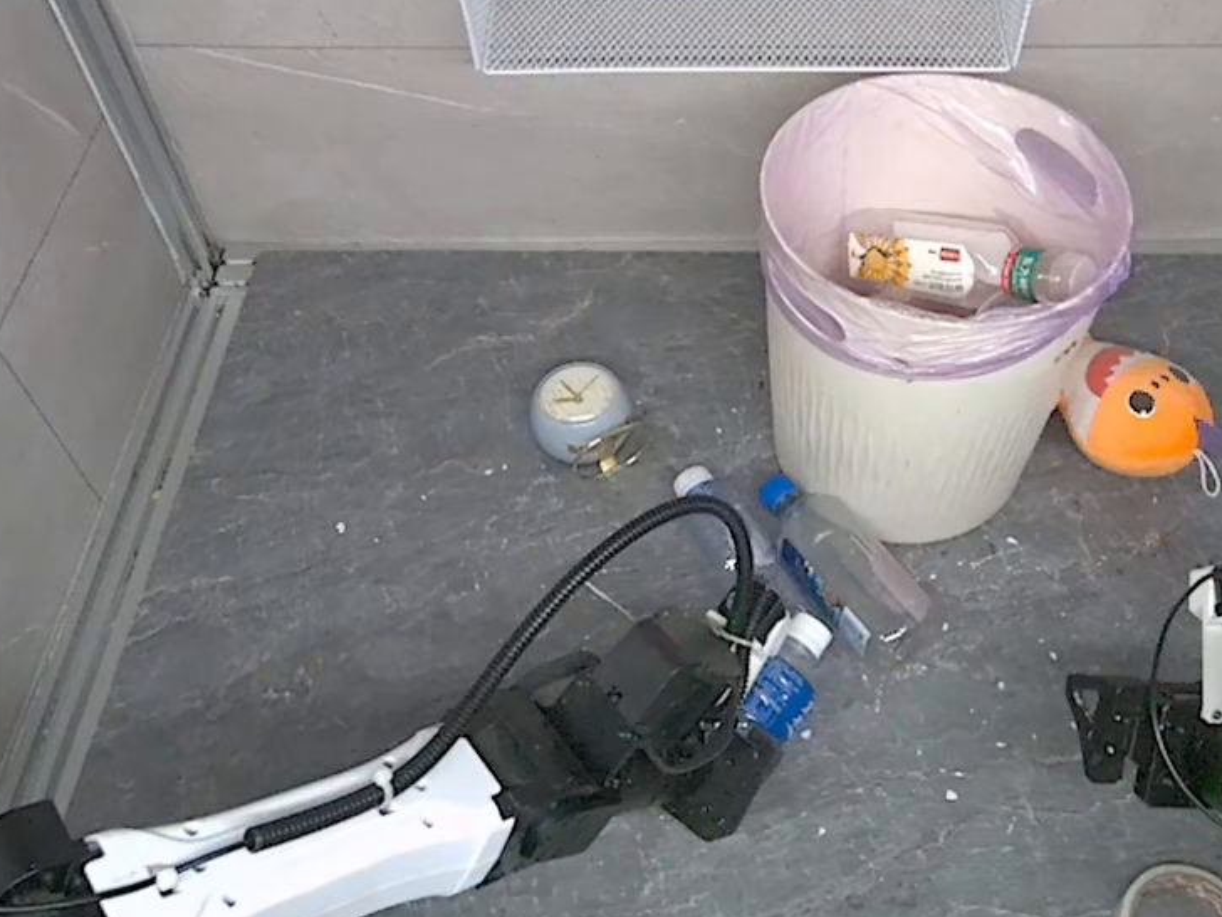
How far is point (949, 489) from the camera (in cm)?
94.4
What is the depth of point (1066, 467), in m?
1.064
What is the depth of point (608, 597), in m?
0.987
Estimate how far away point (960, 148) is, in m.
0.975
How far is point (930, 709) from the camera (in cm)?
93.3
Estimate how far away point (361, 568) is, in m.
1.004
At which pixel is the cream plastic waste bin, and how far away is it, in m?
(940, 457), 0.906 m
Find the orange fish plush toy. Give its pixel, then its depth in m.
(1147, 417), 0.986 m
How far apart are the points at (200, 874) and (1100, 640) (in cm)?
70.3
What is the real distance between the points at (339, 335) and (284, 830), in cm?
72.3
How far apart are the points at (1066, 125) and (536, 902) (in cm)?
67.1
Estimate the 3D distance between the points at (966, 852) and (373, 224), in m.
0.809
